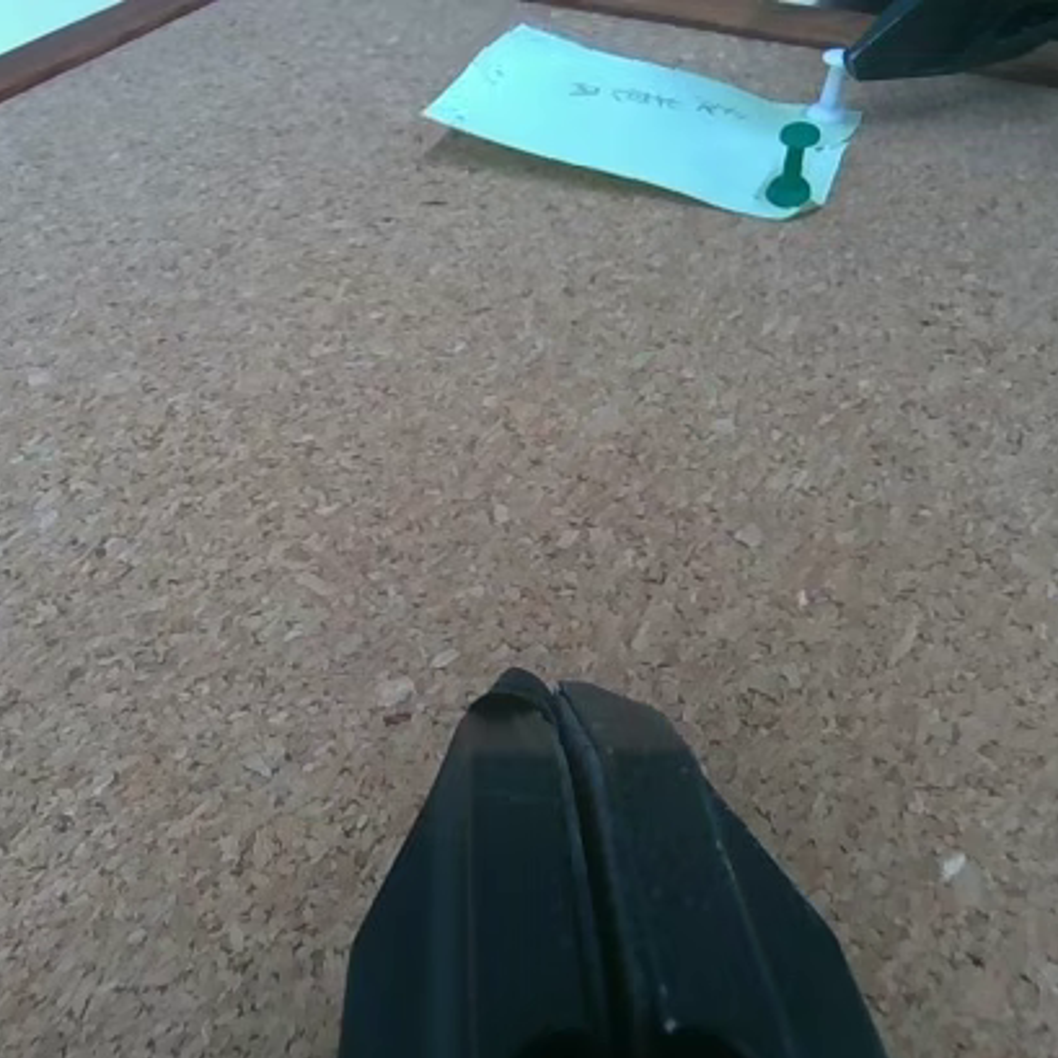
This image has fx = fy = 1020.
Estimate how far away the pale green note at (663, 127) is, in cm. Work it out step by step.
True span ≈ 7.9 cm
Edges: (465, 74), (834, 174)
Span in the image = √((834 − 465)² + (174 − 74)²) = 382 px
Depth = focal length × true span ÷ span in the image = 1020 × 7.9 ÷ 382 = 21.1 cm
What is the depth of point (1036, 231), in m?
0.172
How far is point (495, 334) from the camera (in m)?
0.159
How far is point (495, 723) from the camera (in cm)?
9.3
